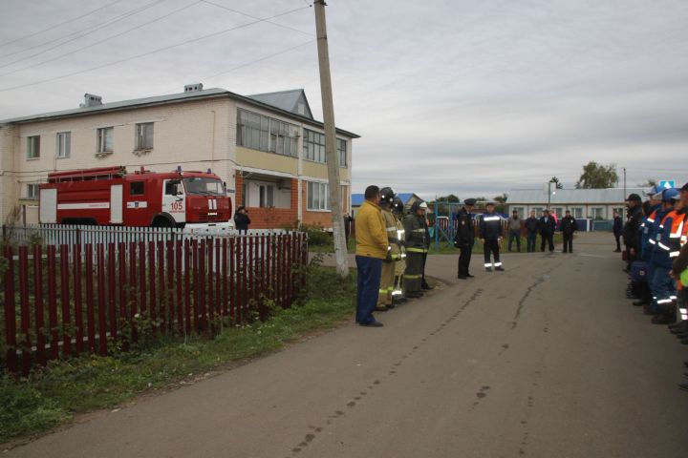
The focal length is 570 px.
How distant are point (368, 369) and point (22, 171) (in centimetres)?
3206

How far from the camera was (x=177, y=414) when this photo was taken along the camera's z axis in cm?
452

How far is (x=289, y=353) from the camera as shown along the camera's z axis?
21.4ft

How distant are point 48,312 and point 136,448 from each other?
2.38 meters

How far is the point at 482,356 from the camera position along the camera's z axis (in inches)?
244

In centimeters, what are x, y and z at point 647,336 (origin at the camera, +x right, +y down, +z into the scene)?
(386, 137, 719)

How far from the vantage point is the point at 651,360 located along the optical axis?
6.02m

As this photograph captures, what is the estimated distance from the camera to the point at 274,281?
29.7ft

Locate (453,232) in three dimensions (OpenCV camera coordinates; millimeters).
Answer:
(4785, 146, 24719)

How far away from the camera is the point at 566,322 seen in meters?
8.05

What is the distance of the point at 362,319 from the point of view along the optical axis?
8.02 m

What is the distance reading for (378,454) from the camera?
12.3 ft

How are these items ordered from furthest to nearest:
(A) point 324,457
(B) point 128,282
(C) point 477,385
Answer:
(B) point 128,282
(C) point 477,385
(A) point 324,457

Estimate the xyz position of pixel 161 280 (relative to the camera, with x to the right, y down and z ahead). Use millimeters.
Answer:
(-2193, 616, 6809)

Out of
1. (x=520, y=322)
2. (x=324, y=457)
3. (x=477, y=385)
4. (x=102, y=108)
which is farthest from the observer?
(x=102, y=108)

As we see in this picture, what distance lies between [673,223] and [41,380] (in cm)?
712

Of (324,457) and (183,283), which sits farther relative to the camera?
(183,283)

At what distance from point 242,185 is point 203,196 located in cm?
803

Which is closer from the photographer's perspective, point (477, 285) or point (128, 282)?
point (128, 282)

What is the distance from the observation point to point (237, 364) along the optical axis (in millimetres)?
6039

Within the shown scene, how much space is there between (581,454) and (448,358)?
2.43 m

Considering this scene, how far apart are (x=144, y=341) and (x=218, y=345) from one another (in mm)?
841

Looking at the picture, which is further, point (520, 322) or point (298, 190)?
point (298, 190)
